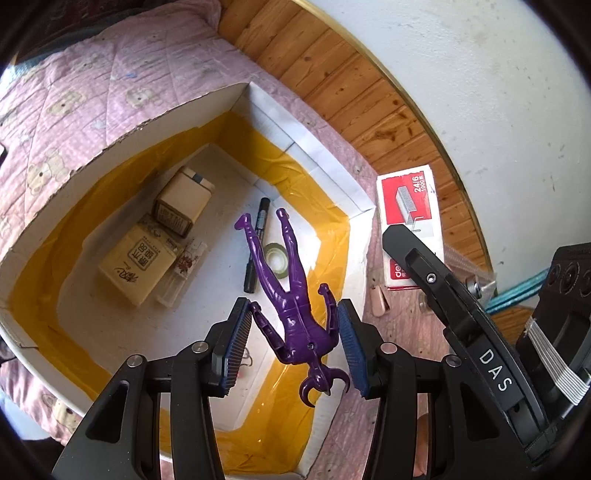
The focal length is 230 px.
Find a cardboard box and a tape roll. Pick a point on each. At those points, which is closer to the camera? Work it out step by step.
Cardboard box: at (185, 195), depth ~ 19.8 cm
Tape roll: at (276, 254), depth ~ 29.6 cm
Compare the depths: 19.8 < 29.6
Closer: cardboard box
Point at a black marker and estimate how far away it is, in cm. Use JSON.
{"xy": [265, 200], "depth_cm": 30.9}
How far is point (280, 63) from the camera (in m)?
0.461
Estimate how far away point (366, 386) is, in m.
0.064
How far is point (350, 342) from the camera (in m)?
0.091
